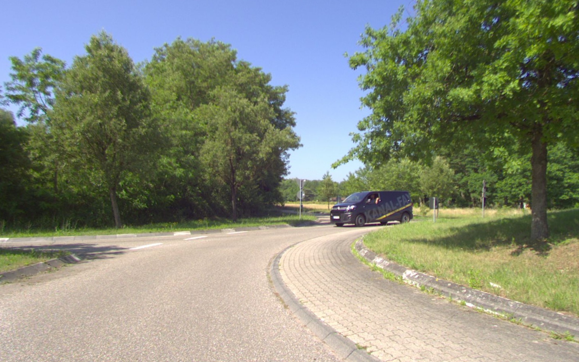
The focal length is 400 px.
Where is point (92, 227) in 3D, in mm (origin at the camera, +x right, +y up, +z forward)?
(-10972, -2499, 22082)

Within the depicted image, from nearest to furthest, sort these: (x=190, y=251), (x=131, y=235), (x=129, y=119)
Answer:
(x=190, y=251), (x=131, y=235), (x=129, y=119)

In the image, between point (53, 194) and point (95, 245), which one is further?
point (53, 194)

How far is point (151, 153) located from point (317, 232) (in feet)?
28.2

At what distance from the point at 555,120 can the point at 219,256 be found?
26.1 ft

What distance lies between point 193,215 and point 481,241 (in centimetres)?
2069

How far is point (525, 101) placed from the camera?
7958 mm

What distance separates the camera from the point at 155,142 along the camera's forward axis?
20.0 metres

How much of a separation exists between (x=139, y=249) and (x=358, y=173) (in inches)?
1740

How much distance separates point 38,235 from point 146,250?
32.3 ft

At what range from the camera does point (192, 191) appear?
25.9 m

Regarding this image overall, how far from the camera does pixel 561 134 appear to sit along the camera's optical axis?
7955 mm

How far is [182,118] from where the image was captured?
22.8 m

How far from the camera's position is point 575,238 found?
795 cm

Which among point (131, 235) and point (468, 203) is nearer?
point (131, 235)

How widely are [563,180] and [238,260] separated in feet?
186

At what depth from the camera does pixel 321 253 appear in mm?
10080

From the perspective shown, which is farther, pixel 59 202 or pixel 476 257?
pixel 59 202

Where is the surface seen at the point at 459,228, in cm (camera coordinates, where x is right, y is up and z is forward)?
(595, -163, 1415)

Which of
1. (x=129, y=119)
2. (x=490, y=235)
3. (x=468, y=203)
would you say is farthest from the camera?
(x=468, y=203)

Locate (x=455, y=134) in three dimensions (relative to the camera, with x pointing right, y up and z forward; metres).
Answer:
(3.59, 0.98, 8.85)

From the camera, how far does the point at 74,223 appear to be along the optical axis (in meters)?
21.5

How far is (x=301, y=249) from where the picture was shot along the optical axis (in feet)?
36.6
